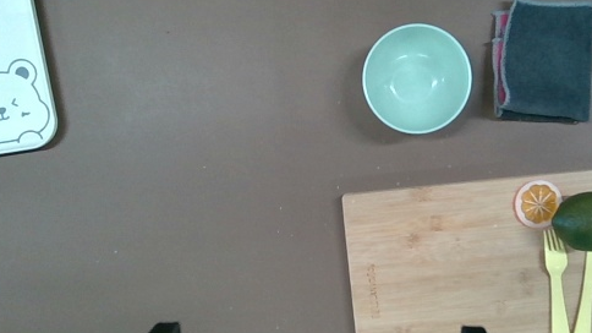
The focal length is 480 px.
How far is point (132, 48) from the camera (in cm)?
57.7
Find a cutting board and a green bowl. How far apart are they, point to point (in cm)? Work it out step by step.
Cutting board: at (444, 257), depth ~ 57.2 cm
Green bowl: at (417, 77), depth ~ 55.9 cm
Offset in the image plane ~ 21.8 cm
Depth offset = 57.2 - 55.9 = 1.3 cm
Straight-line distance = sqrt(offset in the image plane**2 + depth offset**2) = sqrt(21.8**2 + 1.3**2) = 21.8 cm
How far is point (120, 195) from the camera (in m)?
0.59
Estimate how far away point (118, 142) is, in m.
0.58
